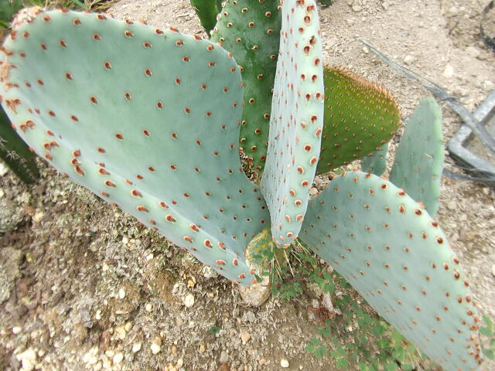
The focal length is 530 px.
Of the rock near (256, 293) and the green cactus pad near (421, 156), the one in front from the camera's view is the green cactus pad.
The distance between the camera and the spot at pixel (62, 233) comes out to 881mm.
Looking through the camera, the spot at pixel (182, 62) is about 537mm away.
